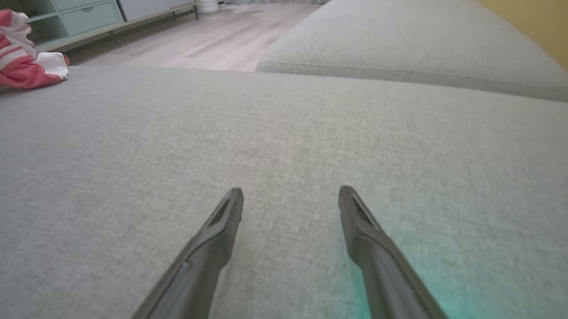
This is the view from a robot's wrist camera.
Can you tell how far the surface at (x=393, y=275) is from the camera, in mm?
I'd say 63 millimeters.
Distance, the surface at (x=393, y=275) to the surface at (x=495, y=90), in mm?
About 429 millimeters, straight-line.
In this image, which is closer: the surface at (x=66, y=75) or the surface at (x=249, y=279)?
The closer one is the surface at (x=249, y=279).
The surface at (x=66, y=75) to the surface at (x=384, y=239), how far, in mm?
It comes to 432 millimeters.
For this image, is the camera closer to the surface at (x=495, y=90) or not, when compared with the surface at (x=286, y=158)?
no
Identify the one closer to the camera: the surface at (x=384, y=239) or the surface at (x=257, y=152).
The nearer one is the surface at (x=384, y=239).
